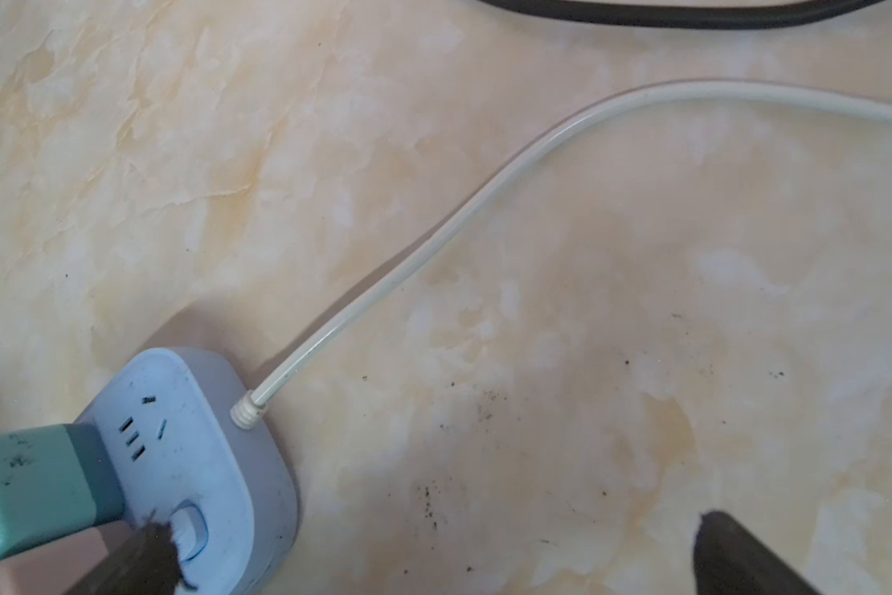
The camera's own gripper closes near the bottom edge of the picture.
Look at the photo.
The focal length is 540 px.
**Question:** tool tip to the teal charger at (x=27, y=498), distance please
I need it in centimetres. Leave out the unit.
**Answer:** 16.8

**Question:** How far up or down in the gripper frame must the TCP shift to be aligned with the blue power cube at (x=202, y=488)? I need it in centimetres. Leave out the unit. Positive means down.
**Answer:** 7.8

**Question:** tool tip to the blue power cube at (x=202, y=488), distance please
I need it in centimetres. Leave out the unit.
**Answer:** 14.2

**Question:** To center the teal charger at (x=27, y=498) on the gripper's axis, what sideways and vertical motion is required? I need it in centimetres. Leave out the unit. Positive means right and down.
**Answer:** -14.0, 6.7

